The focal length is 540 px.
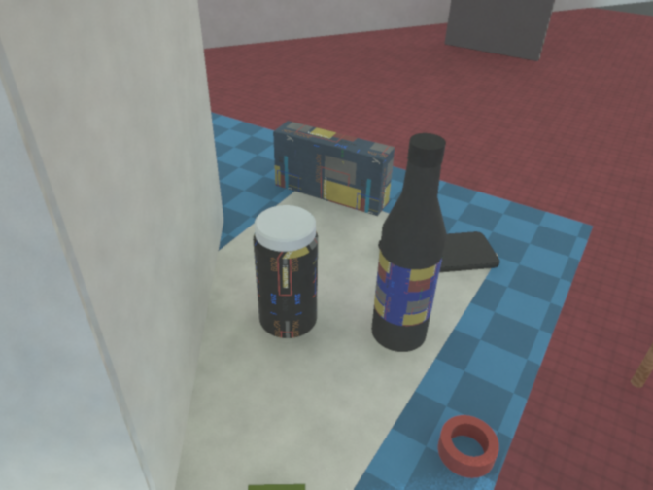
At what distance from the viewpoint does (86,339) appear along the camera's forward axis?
0.940 ft

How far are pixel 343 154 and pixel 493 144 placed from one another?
1856 mm

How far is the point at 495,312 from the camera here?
624mm

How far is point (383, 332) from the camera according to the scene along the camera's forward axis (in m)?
0.57

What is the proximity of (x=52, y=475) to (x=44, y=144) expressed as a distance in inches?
10.28

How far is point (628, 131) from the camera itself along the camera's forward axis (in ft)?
8.32

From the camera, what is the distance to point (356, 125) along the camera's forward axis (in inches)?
100.10

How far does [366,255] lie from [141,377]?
39.1 cm

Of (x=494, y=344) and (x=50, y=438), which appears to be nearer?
(x=50, y=438)

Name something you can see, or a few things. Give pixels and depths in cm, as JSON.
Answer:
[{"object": "bottle", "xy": [411, 251], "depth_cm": 49.0}, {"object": "jar", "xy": [286, 270], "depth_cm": 51.7}, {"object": "box", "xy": [333, 166], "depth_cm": 75.5}]

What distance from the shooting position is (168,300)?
0.43m

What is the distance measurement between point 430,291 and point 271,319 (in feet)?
0.55

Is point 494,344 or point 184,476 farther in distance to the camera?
point 494,344

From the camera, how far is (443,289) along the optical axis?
65.2 centimetres

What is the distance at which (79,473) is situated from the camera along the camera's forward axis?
37.0 cm

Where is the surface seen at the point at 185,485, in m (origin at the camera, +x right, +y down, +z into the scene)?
(-0.120, 0.203, 0.452)

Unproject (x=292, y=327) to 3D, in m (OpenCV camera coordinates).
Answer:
(-0.035, 0.086, 0.567)

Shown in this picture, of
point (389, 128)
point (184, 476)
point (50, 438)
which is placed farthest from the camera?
point (389, 128)
